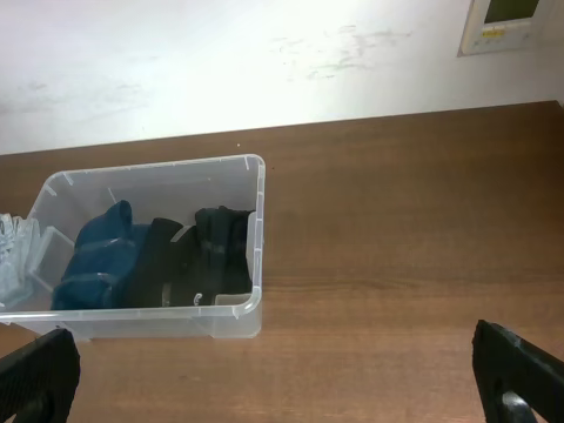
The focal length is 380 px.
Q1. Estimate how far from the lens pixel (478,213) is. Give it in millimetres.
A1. 679 millimetres.

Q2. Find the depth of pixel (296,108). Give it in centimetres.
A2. 84.6 centimetres.

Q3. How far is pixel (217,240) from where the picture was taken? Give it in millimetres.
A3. 620 millimetres.

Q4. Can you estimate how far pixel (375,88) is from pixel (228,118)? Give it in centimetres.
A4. 32.4 centimetres.

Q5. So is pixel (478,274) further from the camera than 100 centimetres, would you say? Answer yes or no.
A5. No.

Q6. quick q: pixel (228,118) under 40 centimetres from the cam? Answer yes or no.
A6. No.

